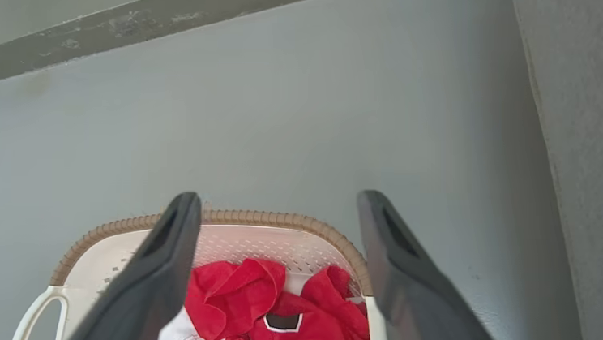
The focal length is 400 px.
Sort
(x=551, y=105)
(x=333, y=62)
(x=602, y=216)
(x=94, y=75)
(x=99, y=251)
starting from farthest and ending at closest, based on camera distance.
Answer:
(x=94, y=75)
(x=333, y=62)
(x=99, y=251)
(x=551, y=105)
(x=602, y=216)

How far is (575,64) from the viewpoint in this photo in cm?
22.2

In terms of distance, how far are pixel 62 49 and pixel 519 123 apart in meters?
0.681

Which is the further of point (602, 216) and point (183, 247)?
point (602, 216)

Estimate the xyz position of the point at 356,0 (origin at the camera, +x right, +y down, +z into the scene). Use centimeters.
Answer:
(7.0, -21.9, 52.1)

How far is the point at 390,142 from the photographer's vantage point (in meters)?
0.435

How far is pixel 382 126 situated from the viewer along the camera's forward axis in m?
0.445

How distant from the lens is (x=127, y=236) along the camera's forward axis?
33.3 cm

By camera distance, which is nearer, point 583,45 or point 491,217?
point 583,45

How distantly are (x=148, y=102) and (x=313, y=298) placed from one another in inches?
15.02

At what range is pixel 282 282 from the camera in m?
0.365

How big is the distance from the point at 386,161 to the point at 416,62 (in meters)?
0.126

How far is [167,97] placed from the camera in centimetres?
56.0

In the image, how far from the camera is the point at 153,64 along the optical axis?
595mm

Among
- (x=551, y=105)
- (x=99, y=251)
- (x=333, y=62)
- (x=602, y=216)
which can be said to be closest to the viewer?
(x=602, y=216)

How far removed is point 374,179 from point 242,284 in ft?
0.564

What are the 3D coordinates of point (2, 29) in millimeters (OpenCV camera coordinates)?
(-530, -250, 647)

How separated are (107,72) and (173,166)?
0.796 feet

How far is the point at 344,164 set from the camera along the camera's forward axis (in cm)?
44.1

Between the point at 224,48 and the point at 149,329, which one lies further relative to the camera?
the point at 224,48

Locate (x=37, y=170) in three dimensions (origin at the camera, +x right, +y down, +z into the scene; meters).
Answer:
(-0.418, 0.000, 0.589)

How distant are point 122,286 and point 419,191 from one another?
0.365m

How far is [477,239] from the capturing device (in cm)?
37.5
